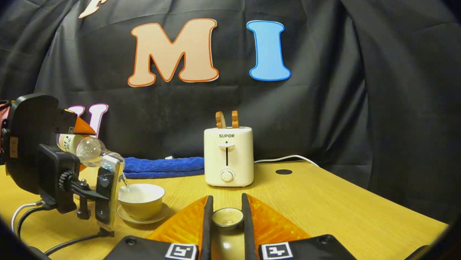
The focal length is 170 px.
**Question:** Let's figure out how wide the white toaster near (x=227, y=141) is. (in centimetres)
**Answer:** 12.5 cm or so.

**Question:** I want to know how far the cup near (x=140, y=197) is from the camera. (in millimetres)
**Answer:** That's 235 mm.

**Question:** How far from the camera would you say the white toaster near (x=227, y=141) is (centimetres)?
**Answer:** 42.1 cm or so.

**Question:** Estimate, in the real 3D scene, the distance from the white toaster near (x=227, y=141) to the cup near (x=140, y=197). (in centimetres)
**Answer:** My estimate is 24.8 cm.

